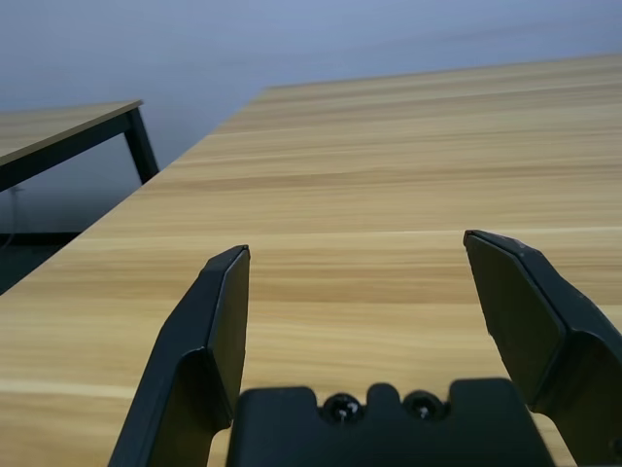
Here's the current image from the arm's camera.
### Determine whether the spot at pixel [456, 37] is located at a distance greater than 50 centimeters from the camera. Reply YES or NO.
YES

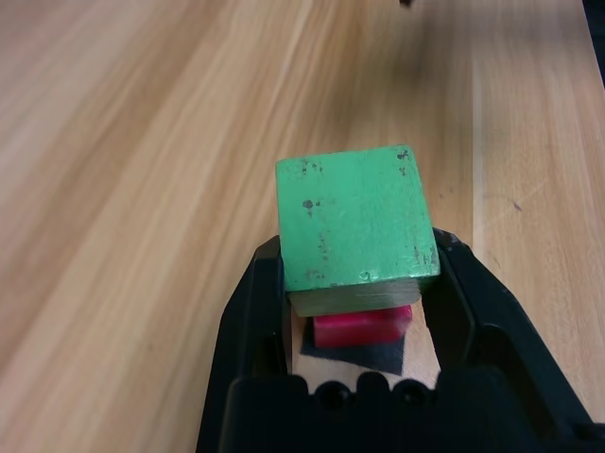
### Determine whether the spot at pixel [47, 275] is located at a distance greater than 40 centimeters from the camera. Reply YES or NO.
NO

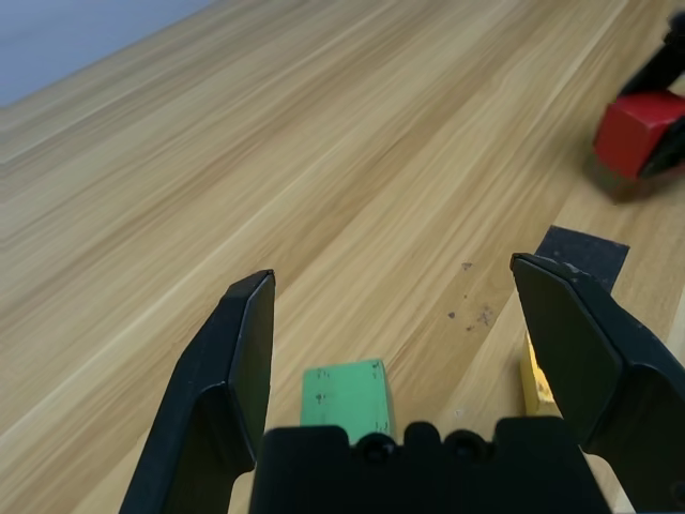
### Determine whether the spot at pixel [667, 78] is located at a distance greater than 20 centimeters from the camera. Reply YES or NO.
YES

